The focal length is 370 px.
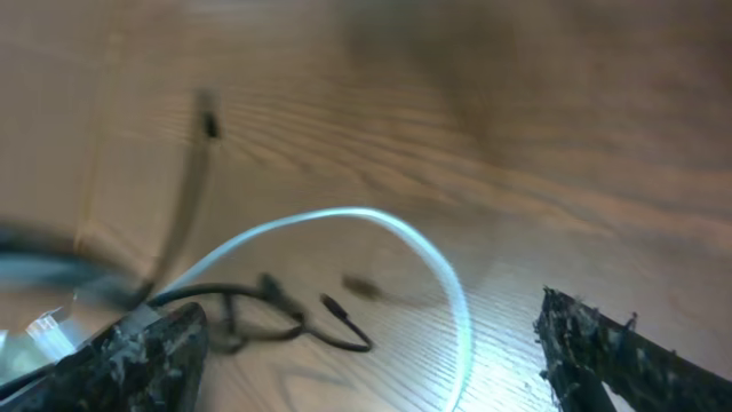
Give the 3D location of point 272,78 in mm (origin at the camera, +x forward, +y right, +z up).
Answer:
(445, -108, 151)

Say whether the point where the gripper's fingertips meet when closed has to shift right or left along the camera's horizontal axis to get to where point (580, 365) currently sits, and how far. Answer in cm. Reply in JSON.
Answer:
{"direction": "right", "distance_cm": 5.0}

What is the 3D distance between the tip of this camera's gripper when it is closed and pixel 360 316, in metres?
0.249

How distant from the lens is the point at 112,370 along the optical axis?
6.8 cm

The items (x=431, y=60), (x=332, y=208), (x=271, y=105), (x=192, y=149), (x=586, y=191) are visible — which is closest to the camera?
(x=586, y=191)

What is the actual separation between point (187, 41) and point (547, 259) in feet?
2.017

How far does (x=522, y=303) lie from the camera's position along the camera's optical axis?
0.824 feet

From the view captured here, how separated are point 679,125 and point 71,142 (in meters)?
0.994

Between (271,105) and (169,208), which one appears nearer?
(271,105)

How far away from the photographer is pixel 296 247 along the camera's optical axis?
39.5cm

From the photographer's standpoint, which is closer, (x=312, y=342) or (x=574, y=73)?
(x=574, y=73)

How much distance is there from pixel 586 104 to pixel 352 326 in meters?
0.255

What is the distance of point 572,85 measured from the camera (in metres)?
0.243

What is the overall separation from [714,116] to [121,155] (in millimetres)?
849

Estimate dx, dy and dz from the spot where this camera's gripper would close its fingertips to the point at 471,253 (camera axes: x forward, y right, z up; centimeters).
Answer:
(18.1, 8.1, -0.2)

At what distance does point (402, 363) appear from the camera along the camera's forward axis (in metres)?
0.305

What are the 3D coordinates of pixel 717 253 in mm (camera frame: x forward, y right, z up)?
(194, 187, -26)

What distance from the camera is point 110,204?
742 mm

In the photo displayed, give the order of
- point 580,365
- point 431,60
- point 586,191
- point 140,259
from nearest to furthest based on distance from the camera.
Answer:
1. point 580,365
2. point 586,191
3. point 431,60
4. point 140,259

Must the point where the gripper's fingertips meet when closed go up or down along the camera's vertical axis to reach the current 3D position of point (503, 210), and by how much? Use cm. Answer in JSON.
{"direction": "up", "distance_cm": 3.1}

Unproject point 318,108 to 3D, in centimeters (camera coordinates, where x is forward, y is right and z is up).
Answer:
(39.2, -4.6, 10.1)

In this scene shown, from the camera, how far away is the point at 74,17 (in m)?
0.750

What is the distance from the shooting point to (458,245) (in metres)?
0.283

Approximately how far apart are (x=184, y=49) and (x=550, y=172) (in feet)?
1.928

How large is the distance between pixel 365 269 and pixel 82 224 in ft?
2.641

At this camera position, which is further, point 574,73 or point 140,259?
point 140,259

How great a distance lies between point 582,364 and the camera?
8.4 cm
